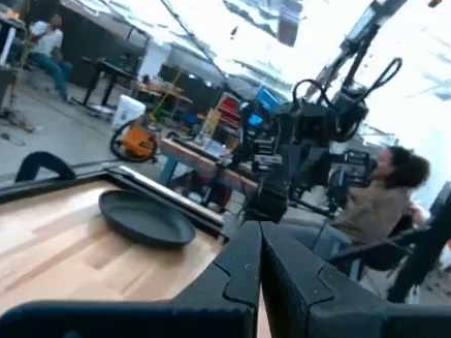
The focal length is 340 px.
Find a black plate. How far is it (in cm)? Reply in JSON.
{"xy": [146, 217], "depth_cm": 68.3}
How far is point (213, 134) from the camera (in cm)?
219.4
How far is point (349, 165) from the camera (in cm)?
50.9
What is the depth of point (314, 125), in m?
0.521
